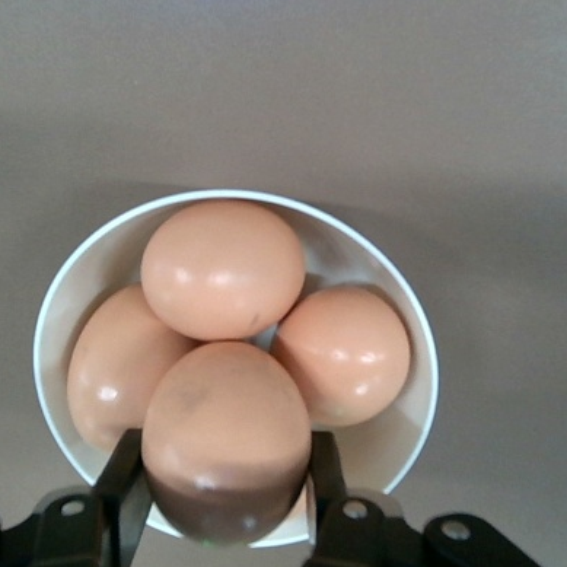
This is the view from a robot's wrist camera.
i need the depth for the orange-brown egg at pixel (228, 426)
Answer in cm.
Depth: 13.7 centimetres.
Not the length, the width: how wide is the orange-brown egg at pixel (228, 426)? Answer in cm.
4.2 centimetres wide.
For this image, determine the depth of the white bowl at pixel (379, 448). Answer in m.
It's about 0.178 metres away.
